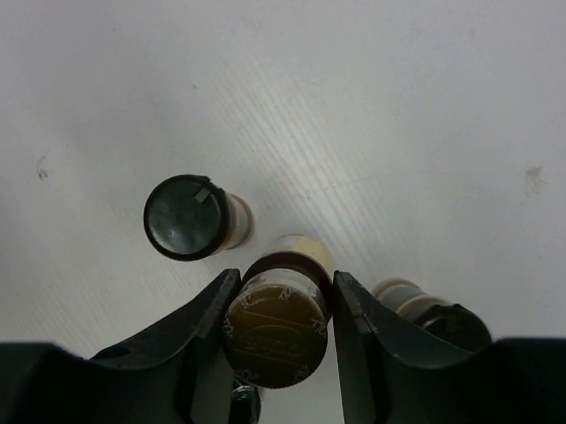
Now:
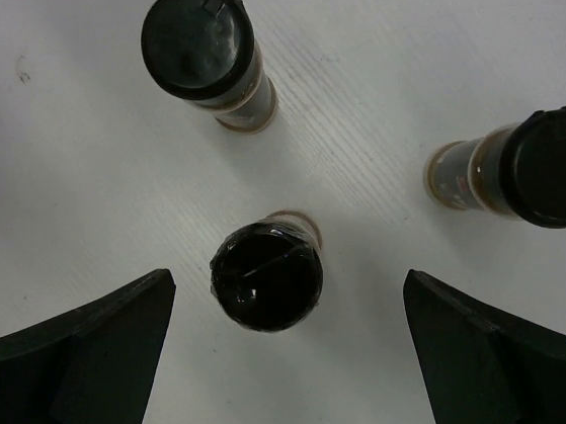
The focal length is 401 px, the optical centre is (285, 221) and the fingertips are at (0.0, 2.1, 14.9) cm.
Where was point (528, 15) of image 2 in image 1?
[465, 183]
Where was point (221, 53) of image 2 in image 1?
[205, 229]
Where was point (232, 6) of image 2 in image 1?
[216, 195]
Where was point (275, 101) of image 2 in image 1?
[253, 225]
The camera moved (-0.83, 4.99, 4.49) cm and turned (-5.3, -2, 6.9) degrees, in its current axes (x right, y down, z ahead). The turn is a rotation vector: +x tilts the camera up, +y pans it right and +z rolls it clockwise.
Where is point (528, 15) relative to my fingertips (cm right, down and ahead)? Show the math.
Same point in image 1: (465, 183)
Lens distortion: small
With the camera's turn undone = (465, 183) rotated by (5.3, 2, -6.9) degrees = (477, 121)
Parallax in y = 121 - 15 = 106 px
Pixels from centre = 121 - 221 = -100 px
Depth = (focal length * move down - pixels from centre * move ahead) / parallax = (401 * 4.99 - (-100) * 4.49) / 106 = (2000.99 - (-449)) / 106 = 2449.99 / 106 = 23.1 cm
Right of the camera ≈ 14.2 cm
Down from the camera ≈ -12.1 cm
Offset = (right, down, depth) - fingertips = (14.2, -12.1, 23.1) - (0.0, 2.1, 14.9) = (14.2, -14.2, 8.2) cm
Would closing now pinch that exact spot? no
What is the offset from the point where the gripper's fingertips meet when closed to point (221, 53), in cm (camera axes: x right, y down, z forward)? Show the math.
Same point in image 1: (205, 229)
Lens distortion: small
With the camera's turn undone = (205, 229) rotated by (5.3, 2, -6.9) degrees = (219, 201)
Parallax in y = 201 - 53 = 148 px
Pixels from centre = 201 - 221 = -20 px
Depth = (focal length * move down - pixels from centre * move ahead) / parallax = (401 * 4.99 - (-20) * 4.49) / 148 = (2000.99 - (-89.8)) / 148 = 2090.79 / 148 = 14.1 cm
Right of the camera = (x - centre x) * depth / focal length = (221 - 285) * 14.1 / 401 = -2.3 cm
Down from the camera = (y - centre y) * depth / focal length = (53 - 221) * 14.1 / 401 = -5.9 cm
Offset = (right, down, depth) - fingertips = (-2.3, -5.9, 14.1) - (0.0, 2.1, 14.9) = (-2.3, -8.0, -0.8) cm
Would closing now pinch that exact spot? no
